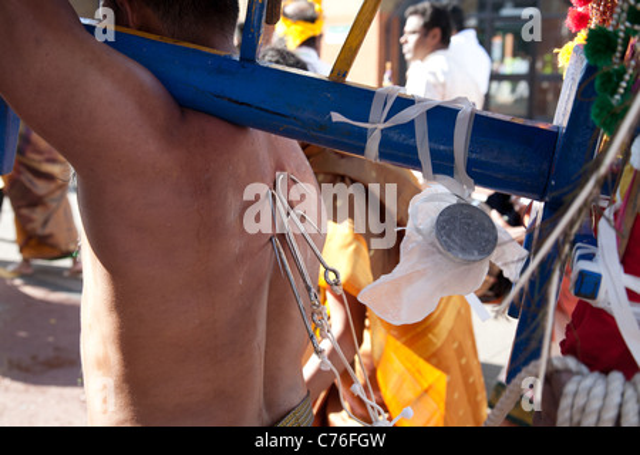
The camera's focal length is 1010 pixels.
[INFO] the blue painted wood at (317, 97) width estimate: 0.08m
[INFO] the round metal weight measured width: 0.08m
